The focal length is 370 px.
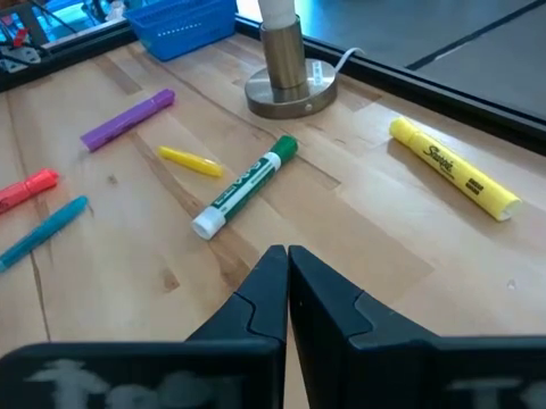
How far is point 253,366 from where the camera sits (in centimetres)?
3.5

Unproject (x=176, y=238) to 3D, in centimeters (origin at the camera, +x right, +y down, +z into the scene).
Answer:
(-7.3, 2.5, 27.9)

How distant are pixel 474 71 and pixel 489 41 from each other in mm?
385

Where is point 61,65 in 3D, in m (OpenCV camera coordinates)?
(-0.346, -0.228, 0.587)

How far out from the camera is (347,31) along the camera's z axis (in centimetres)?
272.4

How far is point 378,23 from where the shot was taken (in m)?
2.738

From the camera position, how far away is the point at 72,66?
1.943 feet

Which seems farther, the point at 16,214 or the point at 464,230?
the point at 16,214

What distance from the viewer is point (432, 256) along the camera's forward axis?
9.37 inches

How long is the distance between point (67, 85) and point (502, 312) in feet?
1.936

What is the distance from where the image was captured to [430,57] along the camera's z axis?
2.243 meters

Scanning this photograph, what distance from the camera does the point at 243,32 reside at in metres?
0.565

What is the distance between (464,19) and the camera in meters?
2.547

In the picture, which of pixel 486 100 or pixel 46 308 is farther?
pixel 486 100

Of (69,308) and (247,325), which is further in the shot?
(69,308)

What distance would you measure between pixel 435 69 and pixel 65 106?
2.129m

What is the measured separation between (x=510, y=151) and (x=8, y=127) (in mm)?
557
